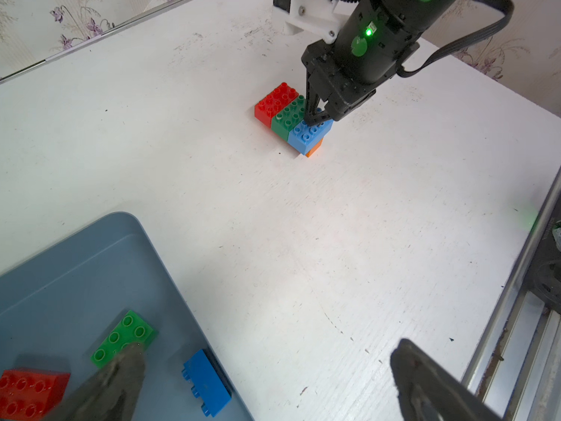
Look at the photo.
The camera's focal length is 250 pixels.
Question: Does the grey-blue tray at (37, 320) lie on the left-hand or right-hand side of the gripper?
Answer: left

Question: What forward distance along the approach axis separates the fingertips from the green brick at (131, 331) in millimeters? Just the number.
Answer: 103

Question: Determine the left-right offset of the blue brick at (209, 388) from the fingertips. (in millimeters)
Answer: left by 53

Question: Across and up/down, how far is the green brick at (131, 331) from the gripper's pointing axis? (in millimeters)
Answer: left by 133 / down by 117

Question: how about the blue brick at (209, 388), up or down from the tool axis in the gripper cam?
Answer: down

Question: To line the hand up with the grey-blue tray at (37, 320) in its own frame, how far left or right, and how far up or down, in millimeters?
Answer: left by 242 / down by 124

